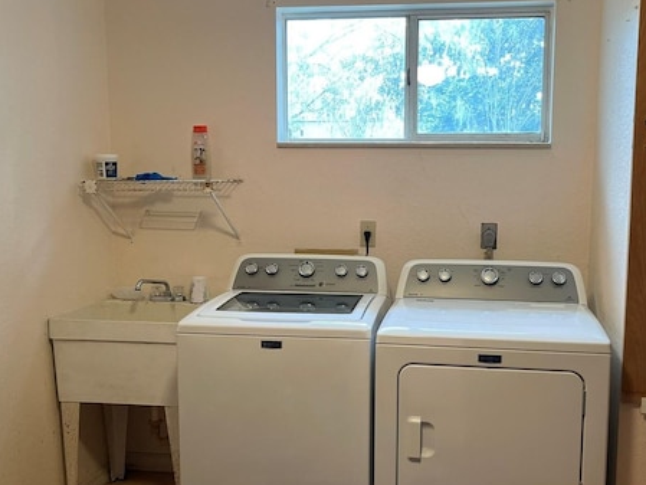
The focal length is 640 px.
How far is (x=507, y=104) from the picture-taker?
8.48 ft

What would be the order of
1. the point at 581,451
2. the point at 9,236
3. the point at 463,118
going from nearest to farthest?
the point at 581,451 → the point at 9,236 → the point at 463,118

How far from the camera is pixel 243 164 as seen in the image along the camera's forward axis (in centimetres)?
274

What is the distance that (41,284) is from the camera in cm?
239

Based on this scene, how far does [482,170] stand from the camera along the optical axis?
2526 millimetres

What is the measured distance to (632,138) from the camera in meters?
1.83

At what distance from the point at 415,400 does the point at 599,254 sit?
0.93m

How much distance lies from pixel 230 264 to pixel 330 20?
1.11 m

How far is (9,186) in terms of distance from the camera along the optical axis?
2.24m

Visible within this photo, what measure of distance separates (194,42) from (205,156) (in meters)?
0.47

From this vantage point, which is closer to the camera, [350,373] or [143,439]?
[350,373]

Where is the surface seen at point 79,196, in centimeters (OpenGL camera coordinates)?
(-96, 18, -264)

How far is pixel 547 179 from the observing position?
247 centimetres

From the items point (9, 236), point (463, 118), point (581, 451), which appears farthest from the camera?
point (463, 118)

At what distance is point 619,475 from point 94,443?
2052mm

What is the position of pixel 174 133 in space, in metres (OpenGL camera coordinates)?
(-0.62, 0.46, -2.80)

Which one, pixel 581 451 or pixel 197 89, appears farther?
pixel 197 89

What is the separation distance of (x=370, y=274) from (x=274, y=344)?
599 mm

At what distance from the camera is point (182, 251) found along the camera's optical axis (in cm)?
281

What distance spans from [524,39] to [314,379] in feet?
5.30

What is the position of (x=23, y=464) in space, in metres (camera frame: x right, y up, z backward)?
(-1.04, -0.77, -2.29)

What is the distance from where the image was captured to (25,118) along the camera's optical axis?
2.33 meters

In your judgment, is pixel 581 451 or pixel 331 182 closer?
pixel 581 451
